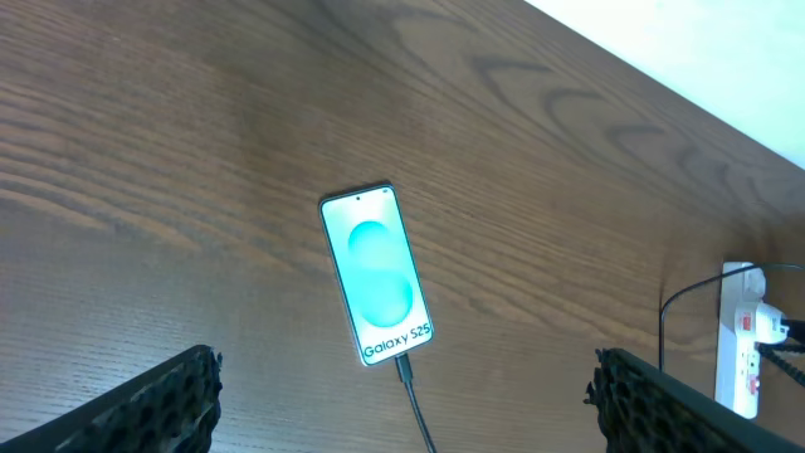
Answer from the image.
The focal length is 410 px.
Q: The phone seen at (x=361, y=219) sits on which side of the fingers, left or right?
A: left
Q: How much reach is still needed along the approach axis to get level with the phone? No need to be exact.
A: approx. 25 centimeters
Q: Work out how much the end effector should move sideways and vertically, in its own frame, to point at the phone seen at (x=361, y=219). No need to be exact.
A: 4 centimeters left, 8 centimeters down
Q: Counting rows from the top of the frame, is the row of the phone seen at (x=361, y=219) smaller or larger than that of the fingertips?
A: smaller
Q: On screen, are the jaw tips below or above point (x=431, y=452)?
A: above
